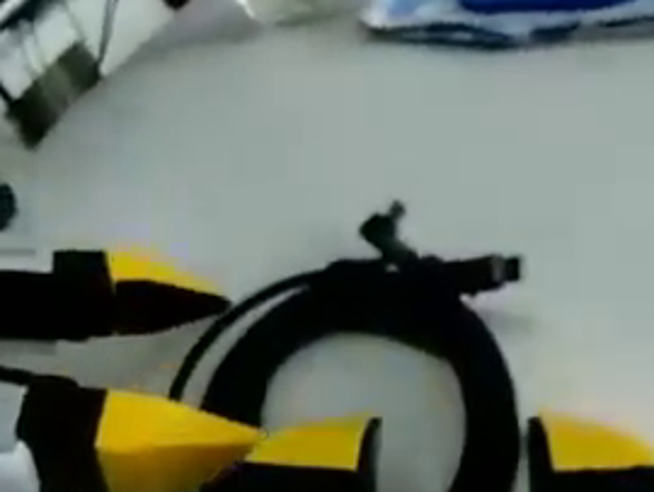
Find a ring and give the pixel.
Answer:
(483,359)

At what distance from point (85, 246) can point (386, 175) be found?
195 millimetres

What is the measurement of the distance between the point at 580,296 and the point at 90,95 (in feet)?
1.719

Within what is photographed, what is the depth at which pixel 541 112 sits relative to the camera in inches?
7.43

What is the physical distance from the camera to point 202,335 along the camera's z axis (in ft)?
0.620

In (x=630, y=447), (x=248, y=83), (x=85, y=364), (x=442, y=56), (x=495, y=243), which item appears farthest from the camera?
(x=248, y=83)

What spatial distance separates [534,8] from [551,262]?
158 millimetres

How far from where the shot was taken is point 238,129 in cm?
28.7

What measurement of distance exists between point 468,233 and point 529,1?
0.148m

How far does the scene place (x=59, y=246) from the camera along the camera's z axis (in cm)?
30.7

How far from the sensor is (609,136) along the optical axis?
16.5 cm

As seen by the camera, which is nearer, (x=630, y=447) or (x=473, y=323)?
(x=630, y=447)

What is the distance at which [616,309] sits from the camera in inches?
5.01

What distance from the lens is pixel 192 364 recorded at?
18.3 cm

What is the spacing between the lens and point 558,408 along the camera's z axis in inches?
4.71

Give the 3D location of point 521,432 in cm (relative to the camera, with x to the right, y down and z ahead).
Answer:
(4.8, 5.0, 12.1)

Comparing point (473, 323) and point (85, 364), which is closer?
point (473, 323)

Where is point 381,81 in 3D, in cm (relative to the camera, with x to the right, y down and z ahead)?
(2.7, -8.5, 25.5)
